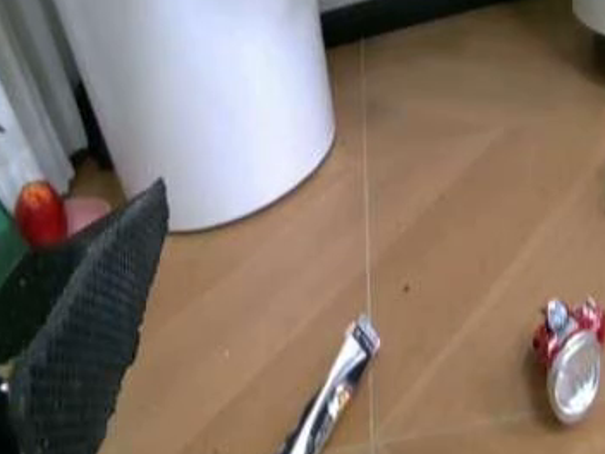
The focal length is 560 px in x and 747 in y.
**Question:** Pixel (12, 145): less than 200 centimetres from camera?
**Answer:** yes

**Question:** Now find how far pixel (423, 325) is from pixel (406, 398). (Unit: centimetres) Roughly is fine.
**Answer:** Close to 7 centimetres.

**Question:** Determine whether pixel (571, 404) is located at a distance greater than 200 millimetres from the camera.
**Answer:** yes

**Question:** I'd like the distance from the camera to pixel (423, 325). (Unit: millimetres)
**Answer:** 565 millimetres, roughly.

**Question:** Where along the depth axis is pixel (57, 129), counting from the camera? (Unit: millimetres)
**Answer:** The camera is 1043 millimetres from pixel (57, 129).

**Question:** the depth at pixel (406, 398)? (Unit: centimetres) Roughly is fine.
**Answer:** 51 centimetres, roughly.

